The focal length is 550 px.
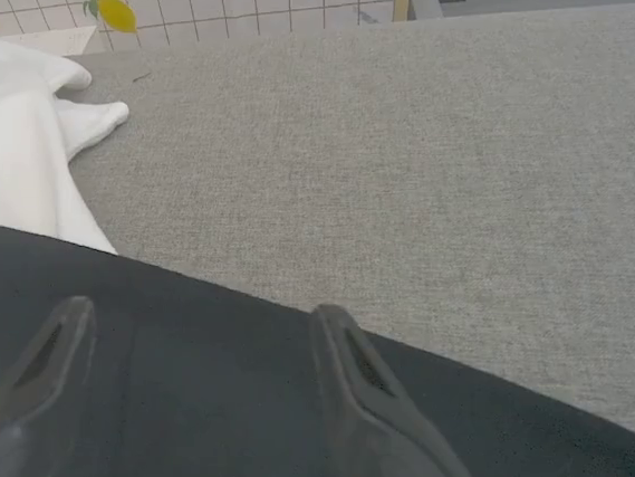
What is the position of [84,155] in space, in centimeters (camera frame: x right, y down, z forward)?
(-11.9, -4.4, 27.0)

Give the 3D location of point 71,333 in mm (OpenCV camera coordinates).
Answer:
(-42, 17, 89)

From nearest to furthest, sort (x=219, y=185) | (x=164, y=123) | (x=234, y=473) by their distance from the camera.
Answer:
(x=234, y=473) → (x=219, y=185) → (x=164, y=123)

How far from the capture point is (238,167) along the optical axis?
0.853 ft

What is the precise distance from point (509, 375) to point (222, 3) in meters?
0.728

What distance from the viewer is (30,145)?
0.774ft

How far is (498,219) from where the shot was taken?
0.777ft

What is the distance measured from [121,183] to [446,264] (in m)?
0.148

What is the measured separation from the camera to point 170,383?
0.174 metres

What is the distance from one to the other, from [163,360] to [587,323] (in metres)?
0.141

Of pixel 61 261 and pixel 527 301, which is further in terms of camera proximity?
pixel 527 301

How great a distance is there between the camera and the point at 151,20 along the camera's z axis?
2.629 feet

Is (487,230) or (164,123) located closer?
(487,230)

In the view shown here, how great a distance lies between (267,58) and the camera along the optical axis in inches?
12.83

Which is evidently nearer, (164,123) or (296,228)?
(296,228)

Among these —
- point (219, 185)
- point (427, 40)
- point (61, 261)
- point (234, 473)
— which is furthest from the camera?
point (427, 40)

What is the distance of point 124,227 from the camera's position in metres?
0.235

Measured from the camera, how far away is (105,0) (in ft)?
2.542

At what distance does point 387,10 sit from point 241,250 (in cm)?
65.1

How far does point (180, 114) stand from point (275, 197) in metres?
0.086

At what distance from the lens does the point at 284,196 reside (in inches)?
9.72

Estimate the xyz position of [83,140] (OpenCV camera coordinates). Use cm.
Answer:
(-11.9, -5.1, 26.7)
